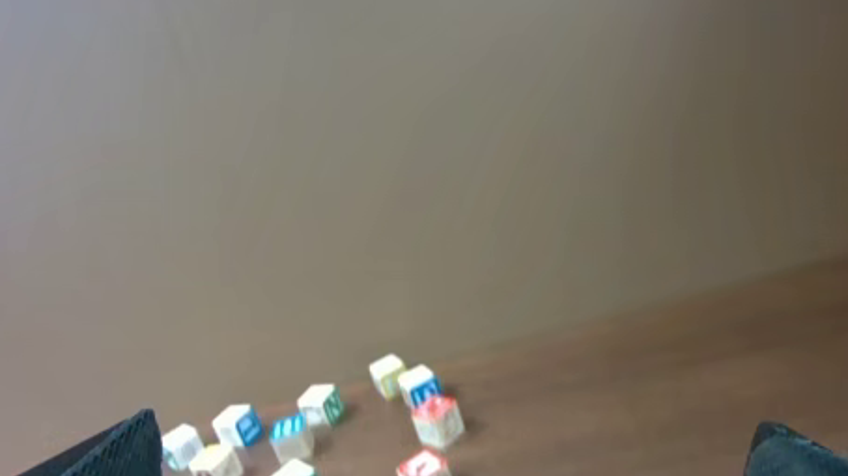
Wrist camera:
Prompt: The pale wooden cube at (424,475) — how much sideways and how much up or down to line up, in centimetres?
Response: 2cm left, 28cm down.

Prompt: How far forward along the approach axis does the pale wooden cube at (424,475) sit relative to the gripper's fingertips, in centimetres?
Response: About 25cm.

